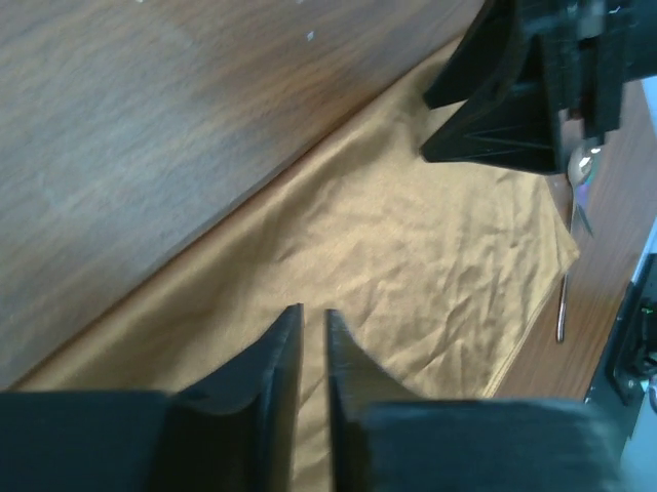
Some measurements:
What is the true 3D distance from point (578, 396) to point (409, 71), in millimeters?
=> 360
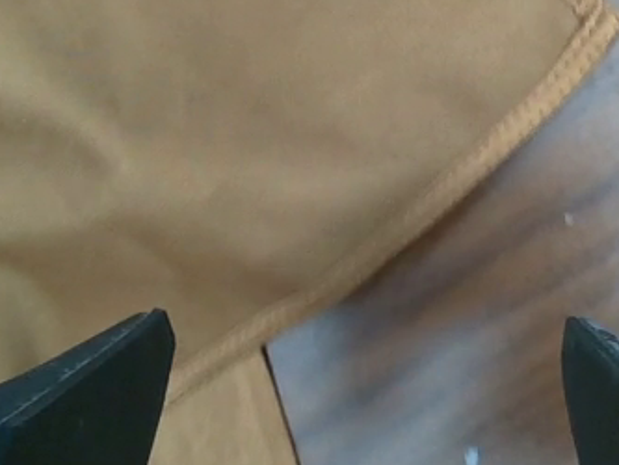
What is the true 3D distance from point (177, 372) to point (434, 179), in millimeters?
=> 94
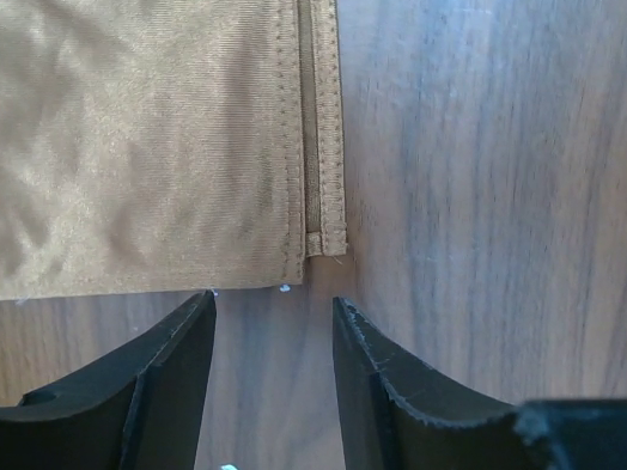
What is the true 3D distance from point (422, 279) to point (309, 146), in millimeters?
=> 60
